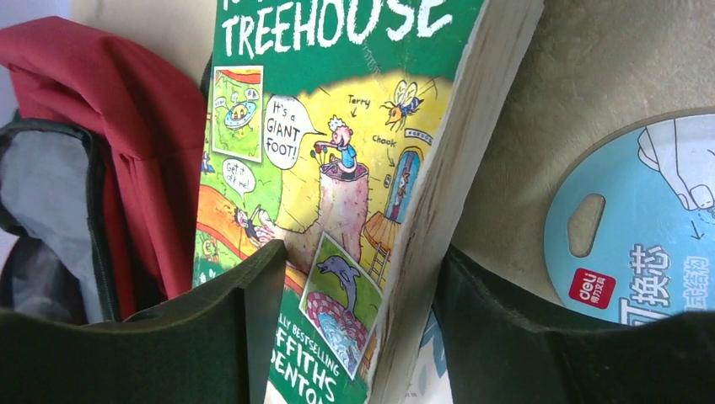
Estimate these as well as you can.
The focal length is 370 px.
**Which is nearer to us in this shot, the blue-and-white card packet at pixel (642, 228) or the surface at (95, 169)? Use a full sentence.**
The blue-and-white card packet at pixel (642, 228) and the surface at (95, 169) differ in depth, and the closer of them is the blue-and-white card packet at pixel (642, 228).

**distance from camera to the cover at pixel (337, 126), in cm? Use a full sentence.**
The distance between the lens and the cover at pixel (337, 126) is 11.6 cm.

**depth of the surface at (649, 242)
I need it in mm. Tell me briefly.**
The surface at (649, 242) sits 110 mm from the camera.

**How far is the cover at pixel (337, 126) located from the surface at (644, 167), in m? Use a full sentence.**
The vector from the cover at pixel (337, 126) to the surface at (644, 167) has a length of 0.093 m.

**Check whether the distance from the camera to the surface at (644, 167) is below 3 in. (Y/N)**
N

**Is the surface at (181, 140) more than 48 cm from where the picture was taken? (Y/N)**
N

